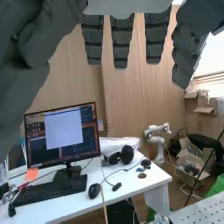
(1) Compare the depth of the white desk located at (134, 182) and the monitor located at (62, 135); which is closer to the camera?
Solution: the white desk
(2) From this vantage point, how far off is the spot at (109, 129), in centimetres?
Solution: approximately 265.7 cm
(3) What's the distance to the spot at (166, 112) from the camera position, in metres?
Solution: approximately 3.053 m
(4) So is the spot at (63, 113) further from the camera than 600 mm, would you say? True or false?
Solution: true
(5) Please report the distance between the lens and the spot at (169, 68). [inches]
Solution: approximately 120.3 in
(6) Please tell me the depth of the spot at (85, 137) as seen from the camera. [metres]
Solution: approximately 1.051 m
